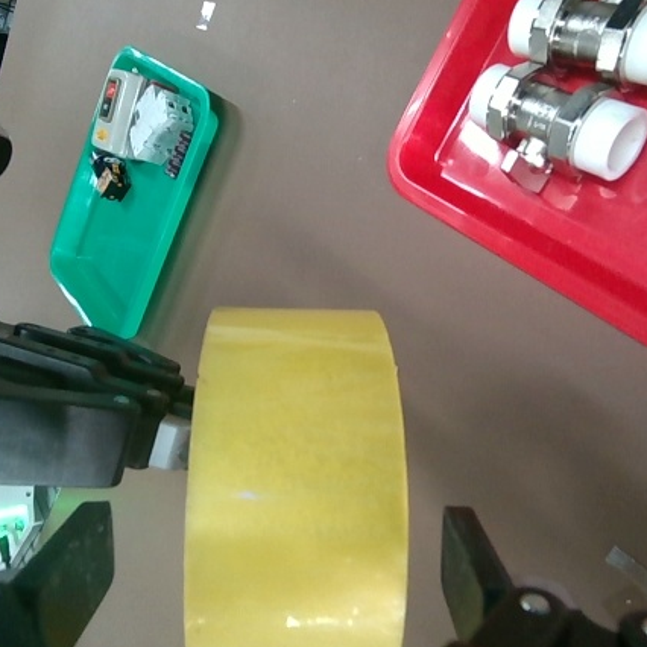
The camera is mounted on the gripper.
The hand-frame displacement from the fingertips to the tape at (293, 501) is 0 centimeters right, 2 centimeters up and 4 centimeters back.
